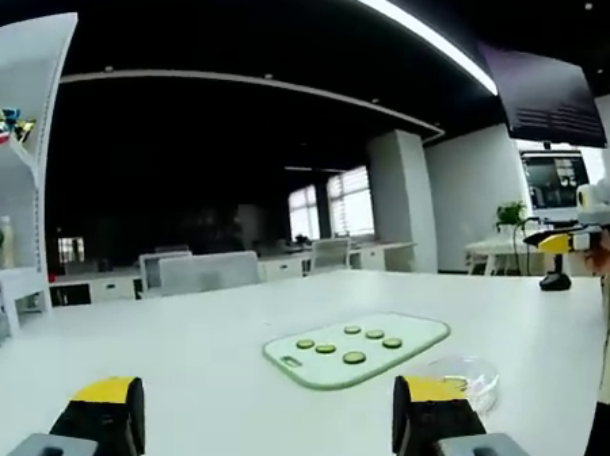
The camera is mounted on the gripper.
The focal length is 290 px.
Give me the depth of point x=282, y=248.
The camera is 455.1 cm from point x=282, y=248.

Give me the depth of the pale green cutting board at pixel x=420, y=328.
The camera is 44.5 cm from the pale green cutting board at pixel x=420, y=328.

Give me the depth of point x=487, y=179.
The camera is 418.3 cm from point x=487, y=179.

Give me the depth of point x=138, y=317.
The camera is 66.6 cm from point x=138, y=317.

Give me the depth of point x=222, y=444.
The camera is 19.1 cm from point x=222, y=444.

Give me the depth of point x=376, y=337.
The camera is 42.9 cm from point x=376, y=337.

